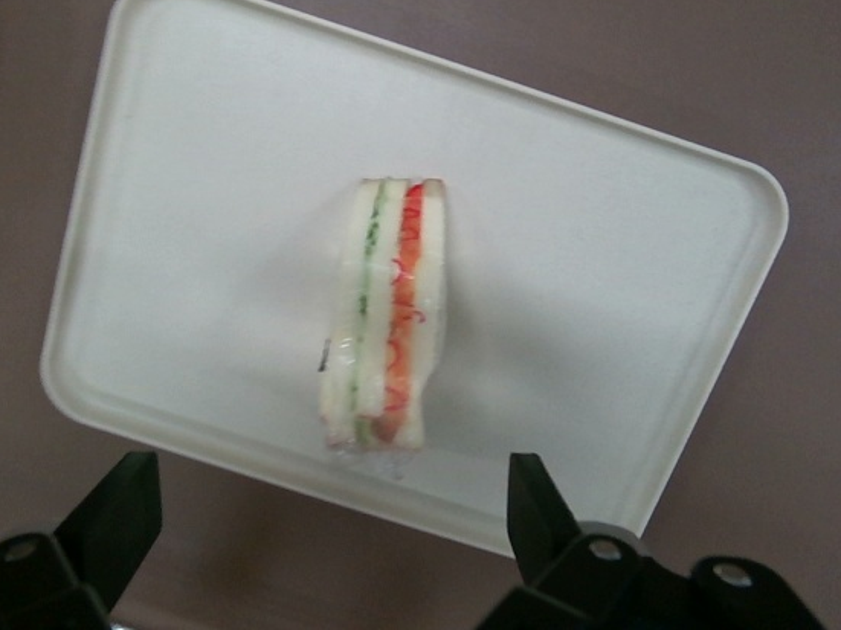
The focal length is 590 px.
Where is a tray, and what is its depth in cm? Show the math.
Position in the image: (614, 244)
Edges: (76, 180), (710, 387)
Size in the image = √((710 - 76)² + (387 - 180)²) = 667 px
Physical size ≈ 38.5 cm
Depth = focal length · physical size / size in the image = 590 · 38.5 / 667 = 34.1 cm
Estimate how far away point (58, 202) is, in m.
0.344
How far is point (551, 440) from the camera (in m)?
0.357
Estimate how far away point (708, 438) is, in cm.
35.3
